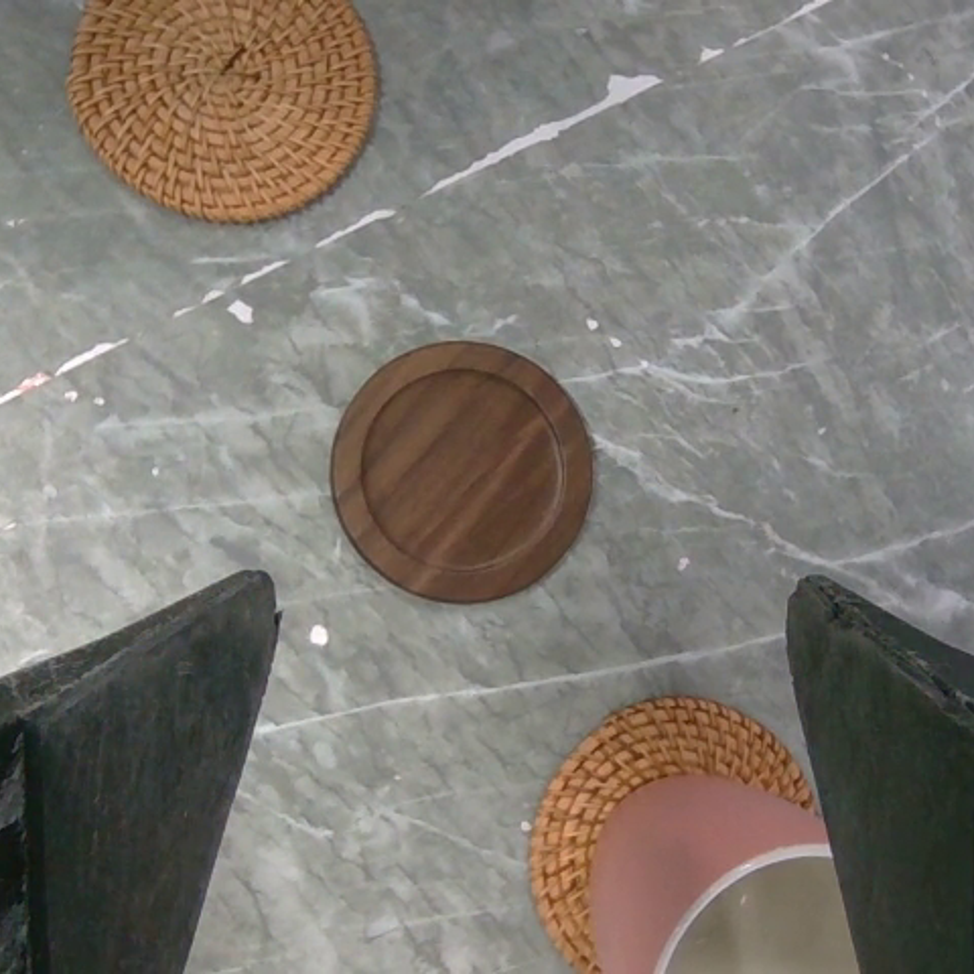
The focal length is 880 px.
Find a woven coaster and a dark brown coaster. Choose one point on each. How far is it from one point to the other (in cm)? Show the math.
Woven coaster: at (222, 86), depth: about 29.5 cm
Dark brown coaster: at (461, 445), depth: about 30.4 cm
Gap across the image: about 14.5 cm
Depth gap = 30.4 - 29.5 = 0.9 cm
Straight-line distance = sqrt(gap across the image^2 + depth gap^2) = sqrt(14.5^2 + 0.9^2) = 14.5 cm
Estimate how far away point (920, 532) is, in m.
0.345
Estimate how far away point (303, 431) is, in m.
0.299
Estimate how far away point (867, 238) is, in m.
0.347
